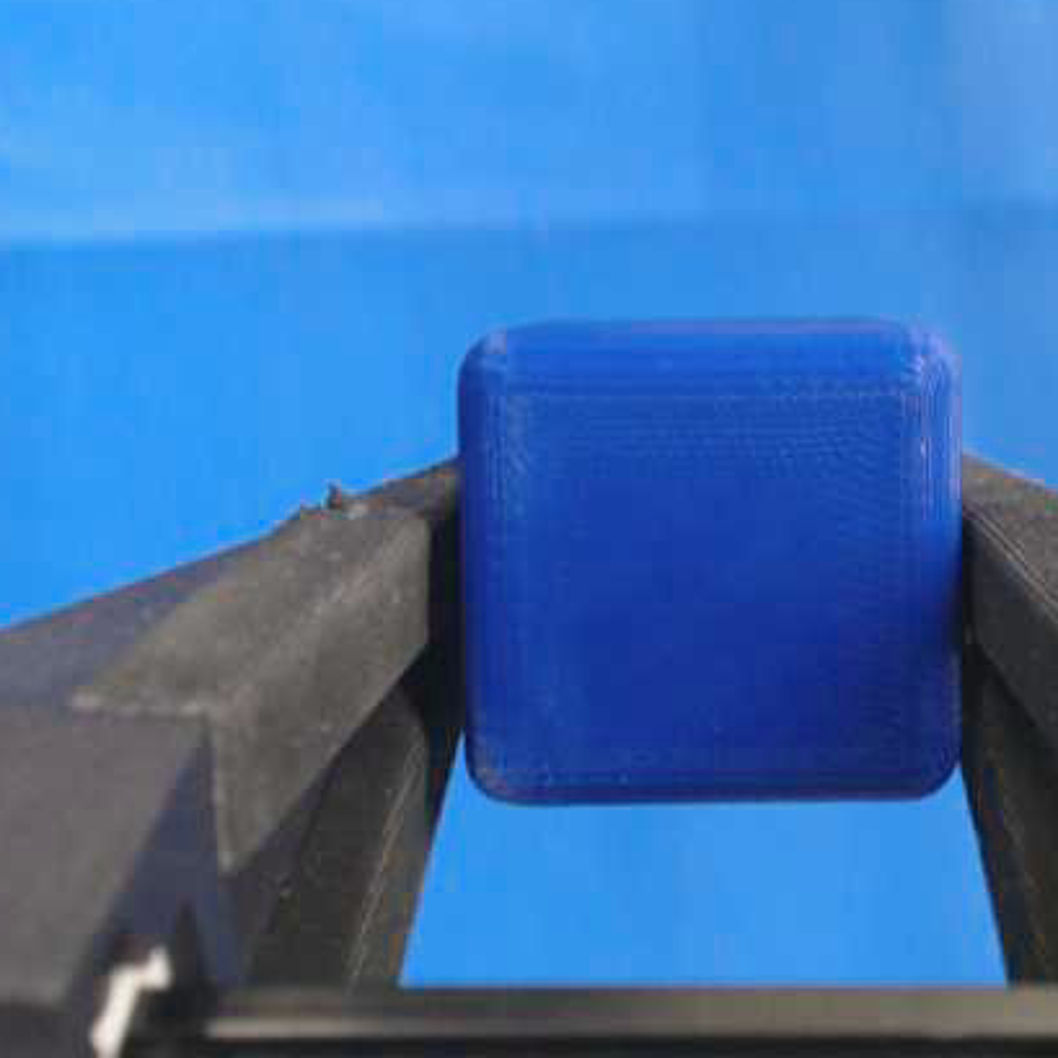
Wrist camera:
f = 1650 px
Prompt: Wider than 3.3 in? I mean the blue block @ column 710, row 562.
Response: No

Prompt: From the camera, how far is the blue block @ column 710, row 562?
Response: Depth: 0.137 m.

